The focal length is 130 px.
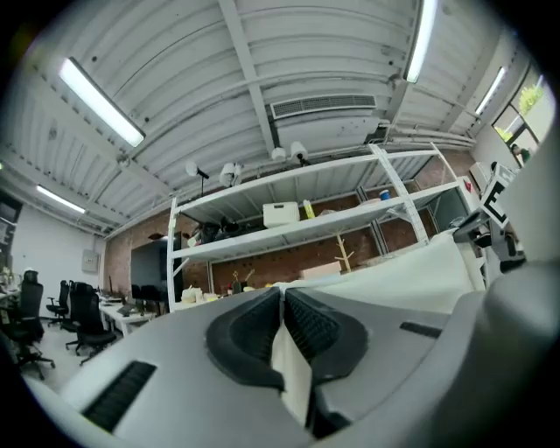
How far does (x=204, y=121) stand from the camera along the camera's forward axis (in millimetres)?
1206

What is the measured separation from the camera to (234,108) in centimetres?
118.2

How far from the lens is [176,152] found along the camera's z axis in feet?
4.738

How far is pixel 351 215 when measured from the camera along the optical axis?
797 millimetres

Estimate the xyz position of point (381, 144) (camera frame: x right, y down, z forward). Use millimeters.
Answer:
(1506, -1179, 1511)

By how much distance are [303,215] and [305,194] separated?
26.8cm

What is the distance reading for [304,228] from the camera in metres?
0.837

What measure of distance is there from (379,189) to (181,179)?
304.6 centimetres

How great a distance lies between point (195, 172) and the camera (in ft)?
3.807

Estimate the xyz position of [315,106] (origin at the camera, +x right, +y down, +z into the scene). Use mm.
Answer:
(370, -1228, 1085)

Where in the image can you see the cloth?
(293, 375)

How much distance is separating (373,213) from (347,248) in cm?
59.3

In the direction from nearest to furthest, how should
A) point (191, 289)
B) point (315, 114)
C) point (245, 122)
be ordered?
point (191, 289) → point (315, 114) → point (245, 122)

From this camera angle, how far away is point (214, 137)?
1458 millimetres

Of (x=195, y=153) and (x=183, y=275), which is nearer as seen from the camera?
(x=183, y=275)

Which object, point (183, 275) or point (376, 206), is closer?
point (376, 206)

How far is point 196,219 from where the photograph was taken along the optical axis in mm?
1309

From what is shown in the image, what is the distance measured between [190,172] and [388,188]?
93.93 inches
